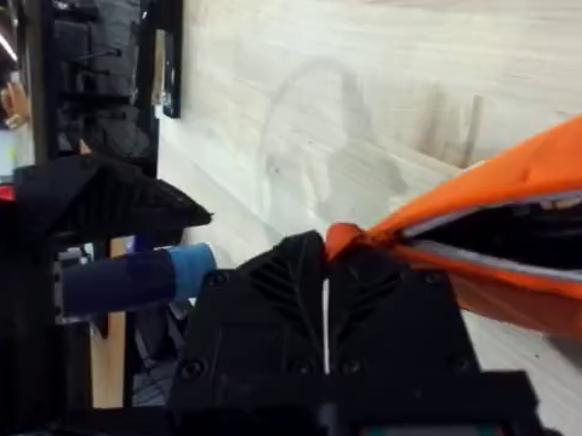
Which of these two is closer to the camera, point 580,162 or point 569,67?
point 580,162

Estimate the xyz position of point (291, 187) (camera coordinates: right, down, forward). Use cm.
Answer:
(0.1, -3.1, 44.6)

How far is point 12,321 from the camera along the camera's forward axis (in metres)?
0.238

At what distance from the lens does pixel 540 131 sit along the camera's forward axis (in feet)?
0.768

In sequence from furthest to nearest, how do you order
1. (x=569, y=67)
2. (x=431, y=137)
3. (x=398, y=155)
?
1. (x=398, y=155)
2. (x=431, y=137)
3. (x=569, y=67)

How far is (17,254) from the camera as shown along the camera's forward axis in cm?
24.3

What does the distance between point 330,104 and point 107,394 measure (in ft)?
5.791

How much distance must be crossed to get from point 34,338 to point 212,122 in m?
0.391

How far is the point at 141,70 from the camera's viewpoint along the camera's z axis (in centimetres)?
67.0

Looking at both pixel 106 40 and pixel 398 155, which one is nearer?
pixel 398 155

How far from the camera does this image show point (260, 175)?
1.626 ft

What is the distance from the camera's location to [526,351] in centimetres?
25.3

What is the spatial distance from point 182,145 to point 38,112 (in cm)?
163.8

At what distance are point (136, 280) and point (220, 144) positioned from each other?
200 mm

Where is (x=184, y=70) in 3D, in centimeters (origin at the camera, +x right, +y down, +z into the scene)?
(-15.3, -21.3, 65.1)

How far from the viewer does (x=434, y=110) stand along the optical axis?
29.2cm

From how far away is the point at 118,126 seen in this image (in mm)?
4471

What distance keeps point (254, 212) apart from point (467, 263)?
1.179 feet

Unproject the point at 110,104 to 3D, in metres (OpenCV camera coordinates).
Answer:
(-1.787, -1.133, 4.538)

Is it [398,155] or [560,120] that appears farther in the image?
[398,155]

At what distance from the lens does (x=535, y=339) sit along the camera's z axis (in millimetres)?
248

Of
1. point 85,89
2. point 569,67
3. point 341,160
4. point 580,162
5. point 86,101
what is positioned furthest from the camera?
point 85,89

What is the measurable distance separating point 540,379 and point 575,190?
0.460 feet
